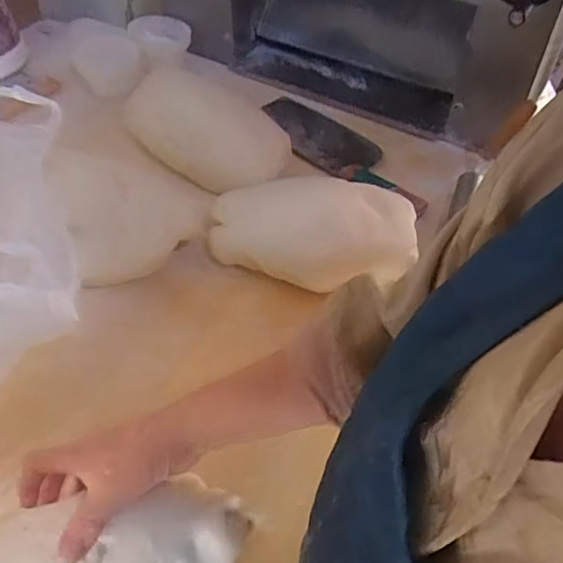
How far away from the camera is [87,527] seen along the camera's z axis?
0.398 meters

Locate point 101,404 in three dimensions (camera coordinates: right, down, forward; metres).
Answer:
(-0.173, 0.118, 0.587)

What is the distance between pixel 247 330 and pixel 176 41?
1.800ft

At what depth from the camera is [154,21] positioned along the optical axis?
3.226 feet

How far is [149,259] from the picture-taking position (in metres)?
0.685

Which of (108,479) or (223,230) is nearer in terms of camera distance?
(108,479)

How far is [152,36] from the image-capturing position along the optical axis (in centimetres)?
96.3

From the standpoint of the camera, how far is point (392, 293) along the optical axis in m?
0.441

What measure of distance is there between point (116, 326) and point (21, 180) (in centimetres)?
17.2

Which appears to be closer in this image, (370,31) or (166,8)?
(370,31)

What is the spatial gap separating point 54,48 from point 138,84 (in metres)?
0.211

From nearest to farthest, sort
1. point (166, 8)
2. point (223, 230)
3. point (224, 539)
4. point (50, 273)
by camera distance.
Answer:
point (224, 539)
point (50, 273)
point (223, 230)
point (166, 8)

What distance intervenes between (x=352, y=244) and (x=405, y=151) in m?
0.233

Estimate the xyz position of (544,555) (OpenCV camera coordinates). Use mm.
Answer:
(87, 90, 198)

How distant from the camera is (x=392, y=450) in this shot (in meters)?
0.260

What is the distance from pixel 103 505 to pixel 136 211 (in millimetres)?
365

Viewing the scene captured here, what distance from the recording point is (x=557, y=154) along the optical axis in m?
0.285

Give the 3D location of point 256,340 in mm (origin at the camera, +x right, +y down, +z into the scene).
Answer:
(-25, 61, 626)

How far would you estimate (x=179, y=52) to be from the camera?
0.969 metres

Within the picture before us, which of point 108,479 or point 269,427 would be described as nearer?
point 108,479

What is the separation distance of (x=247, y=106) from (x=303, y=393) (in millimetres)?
536

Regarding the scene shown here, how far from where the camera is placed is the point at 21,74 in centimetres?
93.5

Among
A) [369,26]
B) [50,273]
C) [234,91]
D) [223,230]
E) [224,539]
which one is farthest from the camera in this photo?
[234,91]
